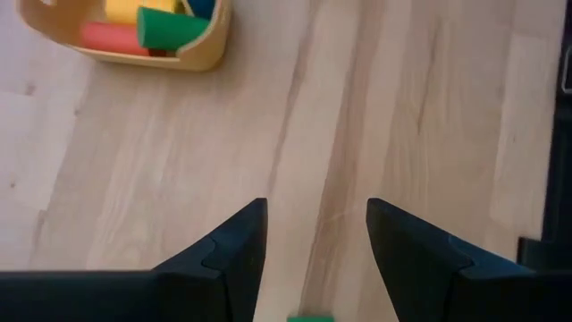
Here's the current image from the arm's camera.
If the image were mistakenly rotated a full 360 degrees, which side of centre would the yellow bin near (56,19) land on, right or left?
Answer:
left
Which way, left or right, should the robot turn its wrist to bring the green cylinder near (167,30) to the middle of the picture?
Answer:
left
